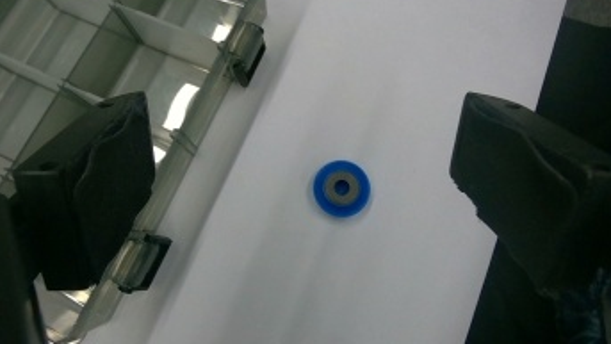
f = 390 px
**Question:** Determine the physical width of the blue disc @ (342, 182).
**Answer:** 2.8 cm

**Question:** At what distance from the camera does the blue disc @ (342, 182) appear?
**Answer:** 20.3 cm

